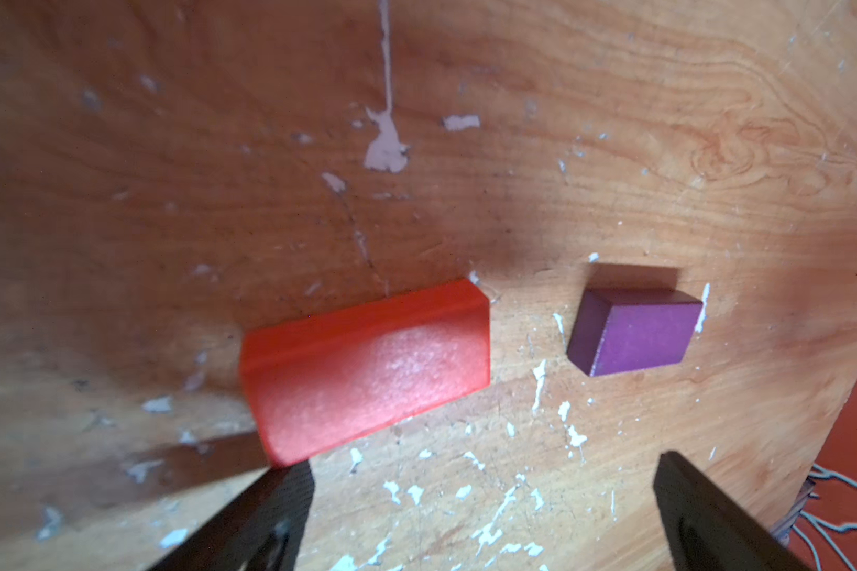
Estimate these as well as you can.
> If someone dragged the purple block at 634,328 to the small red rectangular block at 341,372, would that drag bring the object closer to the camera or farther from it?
Closer.
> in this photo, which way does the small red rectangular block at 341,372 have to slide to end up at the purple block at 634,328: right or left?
Right.
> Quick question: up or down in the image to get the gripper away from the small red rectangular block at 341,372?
Down.
